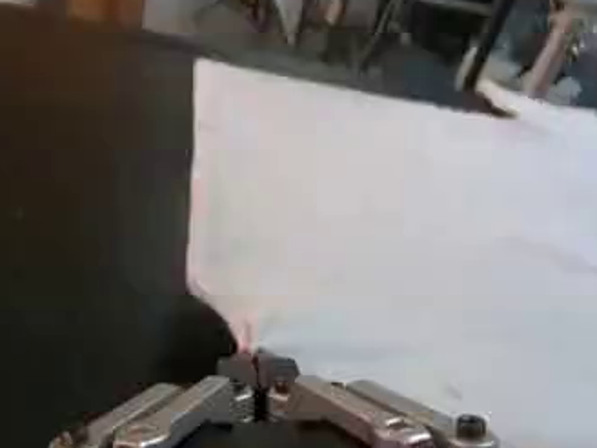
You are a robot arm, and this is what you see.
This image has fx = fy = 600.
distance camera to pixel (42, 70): 53 cm
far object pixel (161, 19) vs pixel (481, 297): Pixel (161, 19)
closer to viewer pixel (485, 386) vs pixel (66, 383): Pixel (66, 383)
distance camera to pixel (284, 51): 325 cm
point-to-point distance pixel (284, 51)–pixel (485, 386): 309 cm
